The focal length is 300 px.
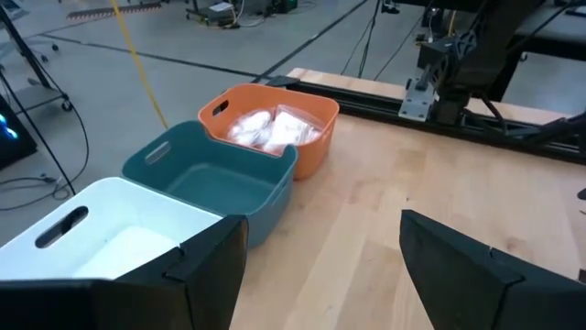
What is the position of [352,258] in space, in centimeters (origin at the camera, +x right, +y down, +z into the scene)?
(6.8, 10.6, 35.0)

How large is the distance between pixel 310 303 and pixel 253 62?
9.630 feet

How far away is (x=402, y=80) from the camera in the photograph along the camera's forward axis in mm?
2601

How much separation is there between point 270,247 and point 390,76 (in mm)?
2643

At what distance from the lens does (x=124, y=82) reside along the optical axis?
2674 millimetres

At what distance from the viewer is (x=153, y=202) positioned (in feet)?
1.11

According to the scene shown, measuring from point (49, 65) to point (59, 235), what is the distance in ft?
12.12

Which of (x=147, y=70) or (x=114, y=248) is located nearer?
(x=114, y=248)

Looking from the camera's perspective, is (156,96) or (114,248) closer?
(114,248)

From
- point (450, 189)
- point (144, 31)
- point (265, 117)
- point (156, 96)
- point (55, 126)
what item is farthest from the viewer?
point (144, 31)

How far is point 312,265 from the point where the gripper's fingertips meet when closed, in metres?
0.25

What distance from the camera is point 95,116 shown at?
2.23m

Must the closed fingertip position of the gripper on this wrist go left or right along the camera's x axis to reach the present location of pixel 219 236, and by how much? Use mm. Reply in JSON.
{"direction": "left", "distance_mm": 31}

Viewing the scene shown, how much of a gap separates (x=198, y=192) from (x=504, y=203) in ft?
1.42

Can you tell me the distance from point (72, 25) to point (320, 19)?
10.821 ft

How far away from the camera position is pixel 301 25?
3.86 metres

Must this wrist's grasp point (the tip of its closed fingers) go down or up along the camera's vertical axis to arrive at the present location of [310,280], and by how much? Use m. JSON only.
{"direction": "down", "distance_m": 0.106}

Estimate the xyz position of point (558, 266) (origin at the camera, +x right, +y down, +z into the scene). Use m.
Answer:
(0.299, 0.112, 0.335)

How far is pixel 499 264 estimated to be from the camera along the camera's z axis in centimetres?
6.6

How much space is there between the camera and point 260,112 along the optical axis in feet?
1.69

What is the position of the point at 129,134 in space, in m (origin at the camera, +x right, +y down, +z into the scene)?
(-1.148, -0.234, 2.041)

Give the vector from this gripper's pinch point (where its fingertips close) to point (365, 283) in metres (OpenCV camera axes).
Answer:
(0.067, 0.108, 0.216)

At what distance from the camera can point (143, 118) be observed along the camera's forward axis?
2.20 m

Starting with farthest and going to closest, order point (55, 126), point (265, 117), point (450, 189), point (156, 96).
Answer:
point (156, 96), point (55, 126), point (265, 117), point (450, 189)

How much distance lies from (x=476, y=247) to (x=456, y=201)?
1.259ft

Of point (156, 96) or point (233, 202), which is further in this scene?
point (156, 96)

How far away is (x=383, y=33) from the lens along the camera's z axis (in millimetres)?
3535
